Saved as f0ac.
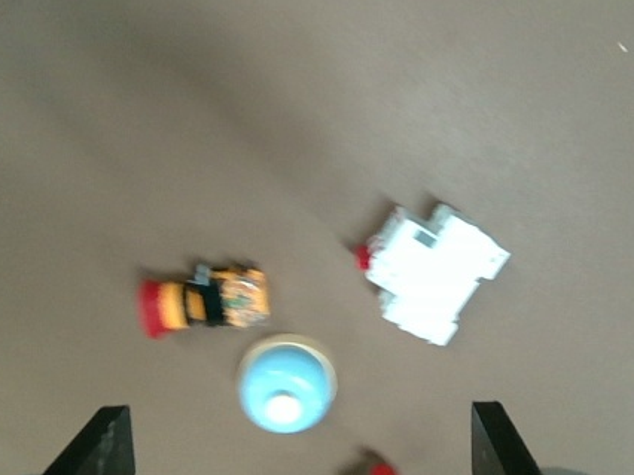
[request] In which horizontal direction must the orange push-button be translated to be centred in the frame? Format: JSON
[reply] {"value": "right"}
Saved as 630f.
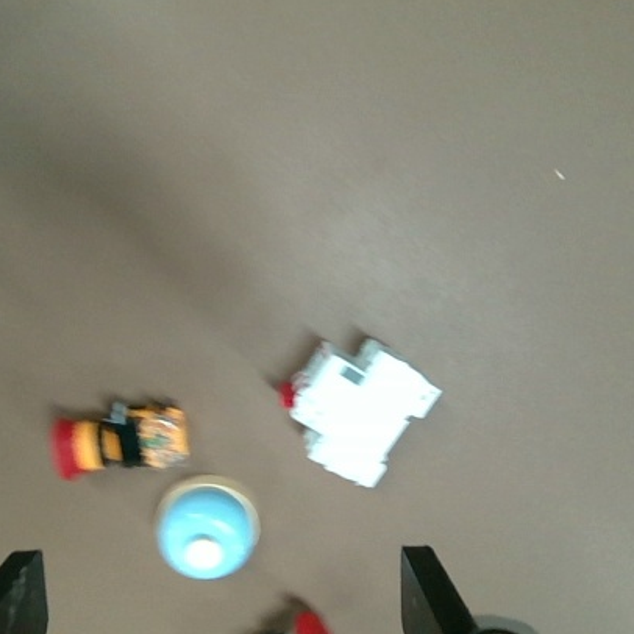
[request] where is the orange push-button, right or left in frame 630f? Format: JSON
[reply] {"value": "left"}
